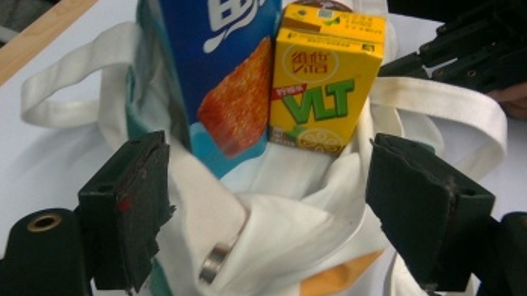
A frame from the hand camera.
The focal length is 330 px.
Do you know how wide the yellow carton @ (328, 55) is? Approximately 60 millimeters.
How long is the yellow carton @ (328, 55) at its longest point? Approximately 104 millimeters.
